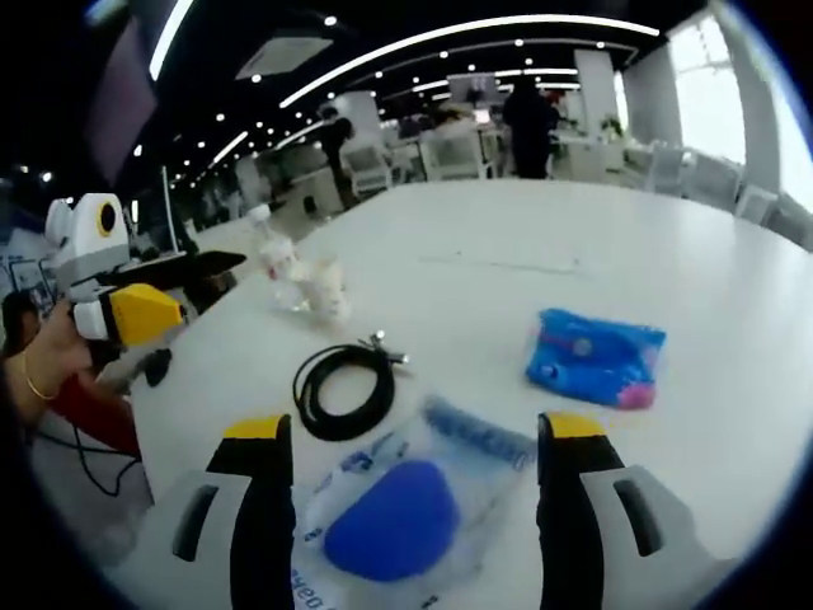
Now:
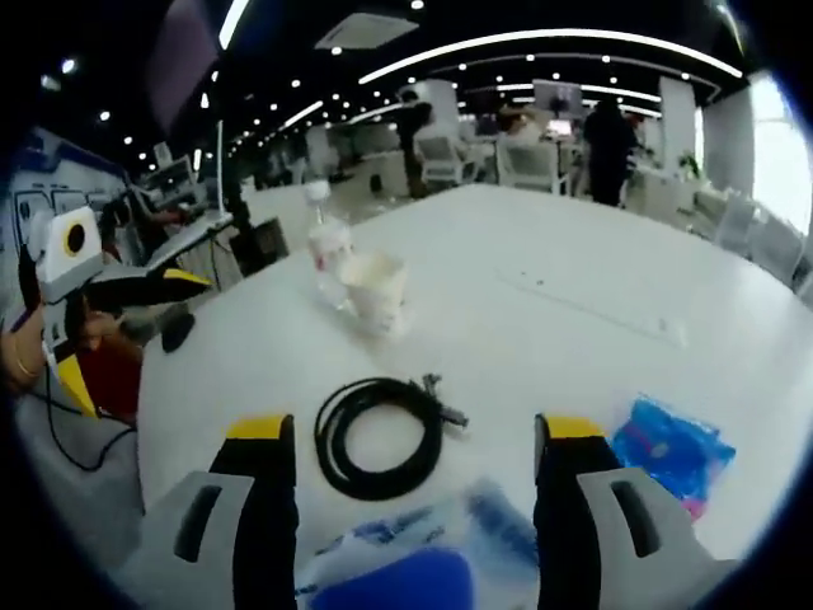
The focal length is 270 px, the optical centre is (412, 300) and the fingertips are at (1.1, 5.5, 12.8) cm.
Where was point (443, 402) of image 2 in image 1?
[388, 351]
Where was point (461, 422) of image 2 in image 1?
[404, 360]
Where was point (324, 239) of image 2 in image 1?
[272, 253]
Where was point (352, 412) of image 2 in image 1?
[320, 377]
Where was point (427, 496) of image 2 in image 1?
[391, 423]
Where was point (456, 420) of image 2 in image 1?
[399, 359]
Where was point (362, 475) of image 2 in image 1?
[337, 420]
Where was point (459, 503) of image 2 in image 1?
[417, 418]
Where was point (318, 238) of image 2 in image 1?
[267, 253]
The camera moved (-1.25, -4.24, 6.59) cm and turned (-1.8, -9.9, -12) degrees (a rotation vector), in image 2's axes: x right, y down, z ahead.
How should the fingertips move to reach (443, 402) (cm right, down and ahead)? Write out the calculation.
Match in image 1: (388, 351)
Lens distortion: too large to triangulate
Estimated depth ≈ 22.8 cm
Right of the camera ≈ 2.8 cm
Down from the camera ≈ 9.1 cm
Offset = (right, down, depth) - fingertips = (2.8, 9.1, 22.8) - (1.1, 5.5, 12.8) = (1.7, 3.6, 10.0) cm
Would closing now pinch that exact spot? no
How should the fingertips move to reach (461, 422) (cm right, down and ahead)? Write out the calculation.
Match in image 1: (404, 360)
Lens distortion: too large to triangulate
Estimated depth ≈ 19.0 cm
Right of the camera ≈ 3.8 cm
Down from the camera ≈ 9.4 cm
Offset = (right, down, depth) - fingertips = (3.8, 9.4, 19.0) - (1.1, 5.5, 12.8) = (2.7, 3.9, 6.2) cm
Would closing now pinch that exact spot? no
